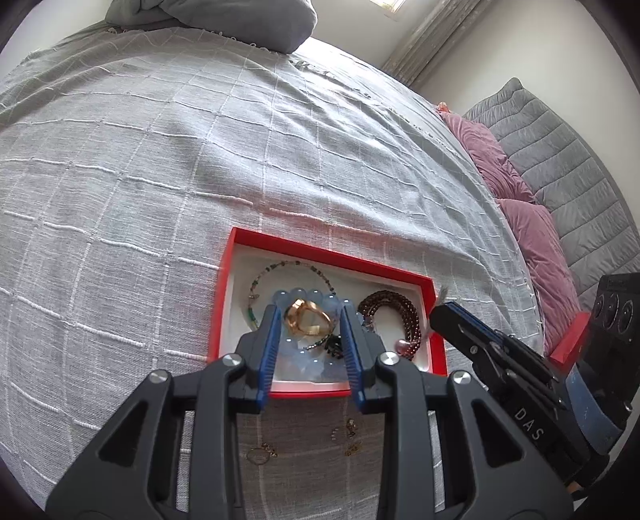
The z-distance from the camera to the point at column 324, row 112 is 387 millimetres.
Of the point at column 156, row 206 and the point at column 286, row 161, the camera is farther from the point at column 286, row 161.
The camera sees the point at column 425, row 393 at a depth of 60 millimetres.
The point at column 497, row 188 sits 815 millimetres from the camera.
The point at column 442, row 178 lies at roughly 538 millimetres from the camera.
The camera sees the point at column 466, row 319 at a depth of 122 millimetres.
